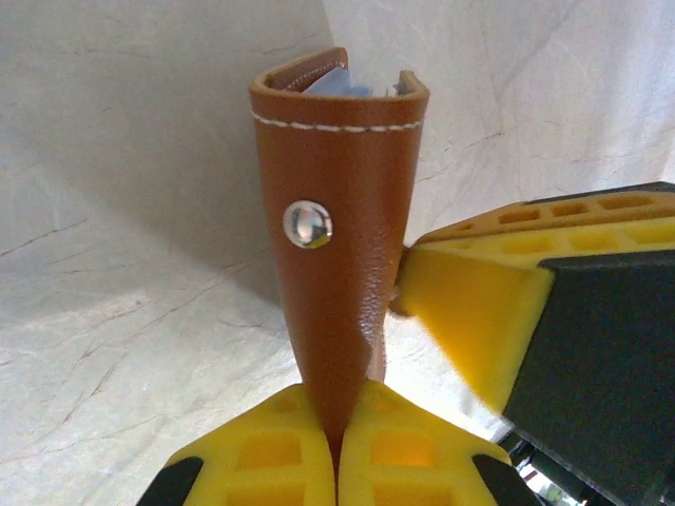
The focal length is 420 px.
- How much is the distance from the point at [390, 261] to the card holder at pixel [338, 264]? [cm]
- roughly 1.0 cm
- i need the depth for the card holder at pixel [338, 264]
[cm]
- roughly 6.1 cm
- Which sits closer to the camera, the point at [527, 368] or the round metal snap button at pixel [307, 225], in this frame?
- the round metal snap button at pixel [307, 225]
